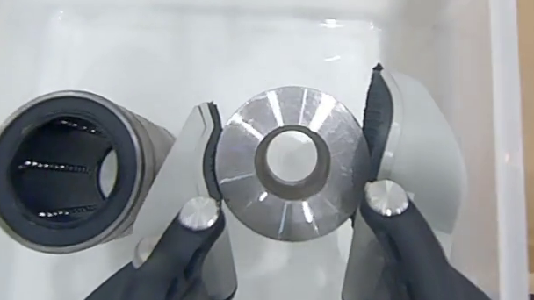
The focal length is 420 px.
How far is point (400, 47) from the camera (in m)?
0.205
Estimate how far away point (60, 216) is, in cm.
13.8
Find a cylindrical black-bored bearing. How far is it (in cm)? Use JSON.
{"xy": [62, 169], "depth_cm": 15.0}
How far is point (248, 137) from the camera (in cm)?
11.4
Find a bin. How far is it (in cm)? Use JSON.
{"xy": [480, 29], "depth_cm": 12.4}
